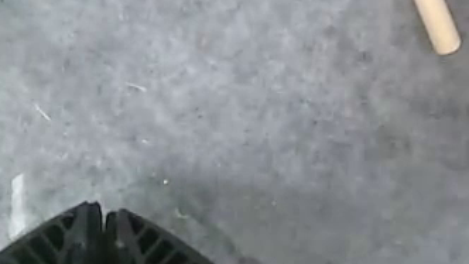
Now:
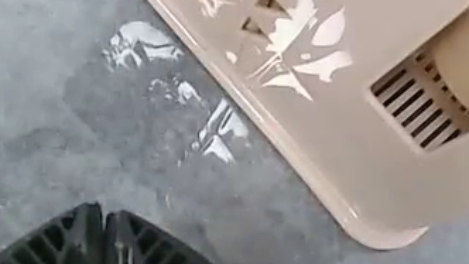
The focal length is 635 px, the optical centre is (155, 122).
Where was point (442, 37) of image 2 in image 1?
out of view
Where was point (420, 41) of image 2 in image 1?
out of view
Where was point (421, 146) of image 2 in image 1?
out of view
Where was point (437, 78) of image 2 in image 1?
out of view
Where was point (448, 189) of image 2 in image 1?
out of view
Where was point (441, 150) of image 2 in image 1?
out of view
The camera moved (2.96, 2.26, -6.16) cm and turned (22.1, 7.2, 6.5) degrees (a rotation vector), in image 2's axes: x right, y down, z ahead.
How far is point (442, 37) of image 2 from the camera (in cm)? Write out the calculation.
Match in image 1: out of view, so can't triangulate
Estimated depth ≈ 14.7 cm
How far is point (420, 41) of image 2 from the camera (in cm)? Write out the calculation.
Match in image 1: out of view, so can't triangulate
Estimated depth ≈ 14.0 cm
